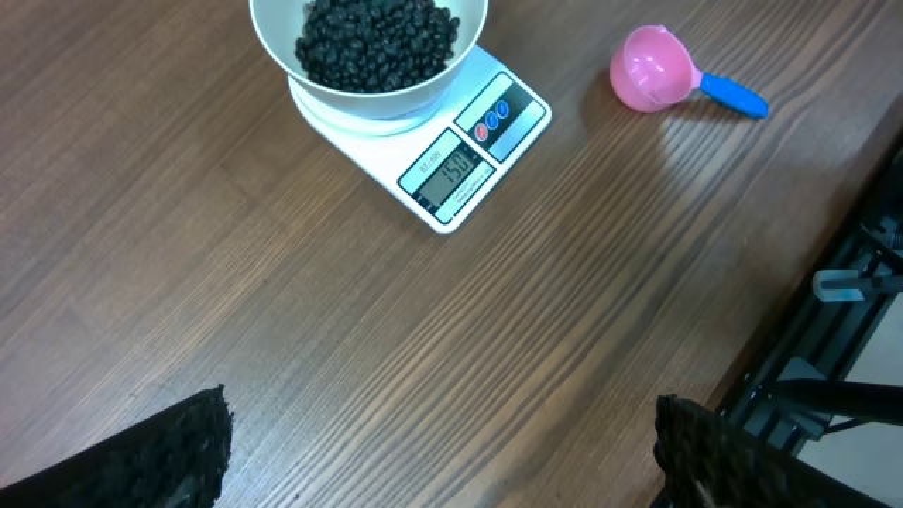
Relative to the gripper, is the scoop @ <653, 72> on the left? Yes or no? No
How far left or right, up or down, and forward or back must the fingertips move to reach the white bowl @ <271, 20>, in centimetres? Left 13.2 centimetres, up 8.0 centimetres, forward 30.0 centimetres
is it lined up with the scale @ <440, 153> within 1.2 centimetres or not
Yes or no? No
remaining TCP advance to the scale, in centimetres? 31.2 centimetres
